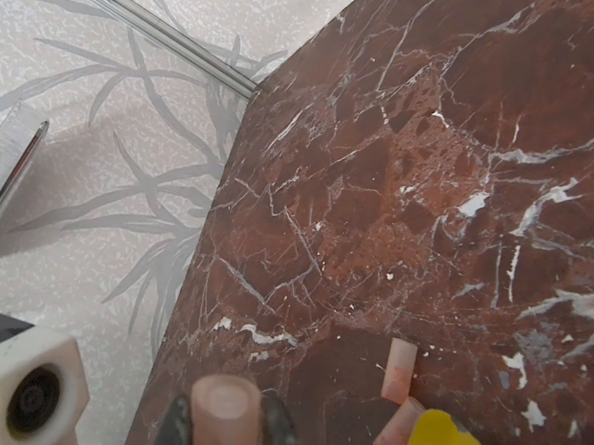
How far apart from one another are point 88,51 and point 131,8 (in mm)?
124

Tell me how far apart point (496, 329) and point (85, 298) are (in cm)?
65.4

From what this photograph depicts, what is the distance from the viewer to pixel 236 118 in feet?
2.996

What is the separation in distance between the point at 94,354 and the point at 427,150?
628mm

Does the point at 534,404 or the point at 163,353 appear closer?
the point at 534,404

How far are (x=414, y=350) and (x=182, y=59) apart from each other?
2.508ft

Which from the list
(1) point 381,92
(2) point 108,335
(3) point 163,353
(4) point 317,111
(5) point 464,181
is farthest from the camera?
(2) point 108,335

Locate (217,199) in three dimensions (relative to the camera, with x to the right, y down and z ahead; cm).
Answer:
(-15.7, -4.2, 77.2)

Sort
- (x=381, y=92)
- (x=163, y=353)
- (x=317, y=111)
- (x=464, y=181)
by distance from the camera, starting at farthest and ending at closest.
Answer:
(x=163, y=353)
(x=317, y=111)
(x=381, y=92)
(x=464, y=181)

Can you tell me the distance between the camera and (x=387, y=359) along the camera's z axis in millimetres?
318

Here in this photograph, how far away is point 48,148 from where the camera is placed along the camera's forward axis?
0.681m

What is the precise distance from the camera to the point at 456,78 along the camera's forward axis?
37.5 centimetres

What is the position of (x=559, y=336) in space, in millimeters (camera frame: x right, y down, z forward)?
(126, 51, 241)

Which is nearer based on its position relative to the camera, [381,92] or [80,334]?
[381,92]

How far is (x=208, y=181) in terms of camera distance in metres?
0.858

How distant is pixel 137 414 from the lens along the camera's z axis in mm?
658

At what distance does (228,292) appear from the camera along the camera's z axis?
22.32 inches

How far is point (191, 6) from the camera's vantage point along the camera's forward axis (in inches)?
29.61

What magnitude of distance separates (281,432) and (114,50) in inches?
33.82

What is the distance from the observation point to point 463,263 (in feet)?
0.985

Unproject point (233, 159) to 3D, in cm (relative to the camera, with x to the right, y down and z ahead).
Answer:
(-12.7, -11.5, 78.3)

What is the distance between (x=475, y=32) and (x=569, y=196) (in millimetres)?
180

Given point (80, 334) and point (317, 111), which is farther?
point (80, 334)
